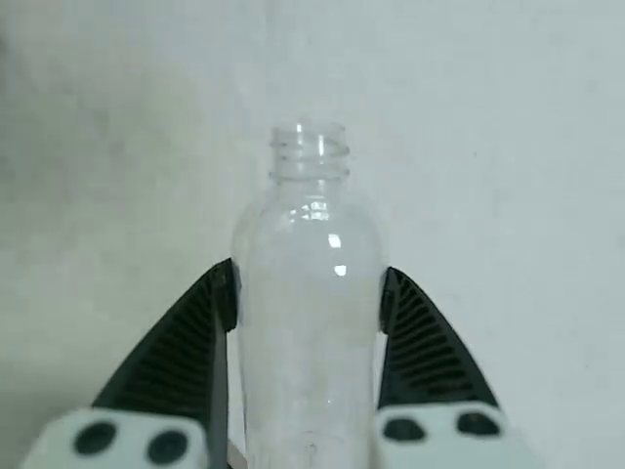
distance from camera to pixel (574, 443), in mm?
290
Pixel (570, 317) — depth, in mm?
281
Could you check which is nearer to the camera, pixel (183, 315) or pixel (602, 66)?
pixel (183, 315)
